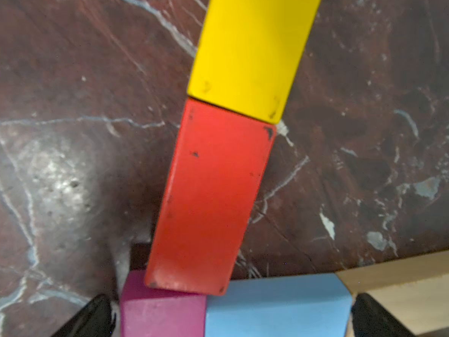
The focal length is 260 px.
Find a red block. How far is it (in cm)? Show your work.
Pixel: (211, 197)
Edges: (176, 290), (233, 112)
Span in pixels = √((233 − 176)² + (290 − 112)²) = 187 px
Actual span ≈ 6.0 cm
Depth = focal length × actual span / span in pixels = 260 × 6.0 / 187 = 8.3 cm
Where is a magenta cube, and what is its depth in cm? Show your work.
Pixel: (160, 326)
Edges: (121, 320), (205, 320)
Span in pixels = 205 − 121 = 84 px
Actual span ≈ 2.9 cm
Depth = focal length × actual span / span in pixels = 260 × 2.9 / 84 = 9.0 cm
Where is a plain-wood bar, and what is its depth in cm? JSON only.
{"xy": [432, 288], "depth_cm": 11.3}
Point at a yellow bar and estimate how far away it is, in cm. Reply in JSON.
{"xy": [259, 24], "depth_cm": 7.2}
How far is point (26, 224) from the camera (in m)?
0.089
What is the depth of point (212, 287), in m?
0.091
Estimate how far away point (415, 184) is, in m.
0.115
